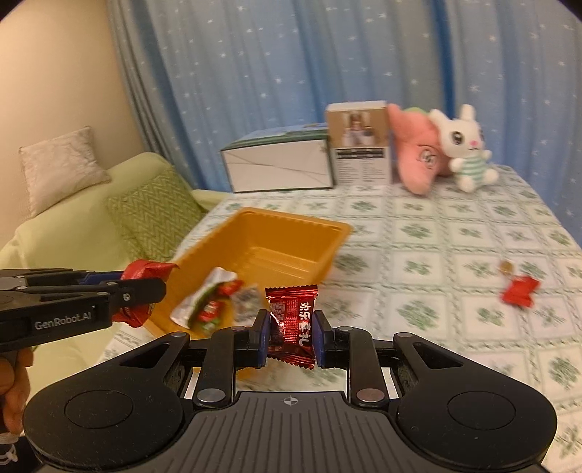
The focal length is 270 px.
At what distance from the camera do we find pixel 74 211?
3.129 feet

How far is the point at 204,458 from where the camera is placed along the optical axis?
3.8cm

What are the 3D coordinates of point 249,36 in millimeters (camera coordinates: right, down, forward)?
(-148, -786, 755)

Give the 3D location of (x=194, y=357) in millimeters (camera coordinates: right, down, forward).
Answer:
(-33, 37, 85)

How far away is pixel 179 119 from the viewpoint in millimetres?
1262

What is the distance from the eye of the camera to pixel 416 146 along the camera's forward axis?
0.524 m

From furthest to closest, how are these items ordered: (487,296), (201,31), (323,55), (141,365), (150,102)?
(150,102) > (201,31) > (323,55) > (487,296) > (141,365)

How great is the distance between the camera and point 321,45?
72.2 cm

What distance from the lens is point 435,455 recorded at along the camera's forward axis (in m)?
0.035

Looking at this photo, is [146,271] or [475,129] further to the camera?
[475,129]

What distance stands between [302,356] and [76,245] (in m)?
1.307

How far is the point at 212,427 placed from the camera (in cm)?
4.6

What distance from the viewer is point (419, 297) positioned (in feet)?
1.067

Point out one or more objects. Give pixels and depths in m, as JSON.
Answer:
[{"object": "dark red snack packet", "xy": [292, 320], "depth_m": 0.138}, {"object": "orange tray", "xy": [291, 227], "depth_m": 0.429}, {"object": "small red candy", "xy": [520, 289], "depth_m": 0.258}]

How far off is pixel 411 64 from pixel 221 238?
2.167 feet

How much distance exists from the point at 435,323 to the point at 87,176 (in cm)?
141.9

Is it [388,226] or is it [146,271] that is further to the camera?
[388,226]

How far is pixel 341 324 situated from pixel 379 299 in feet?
0.206
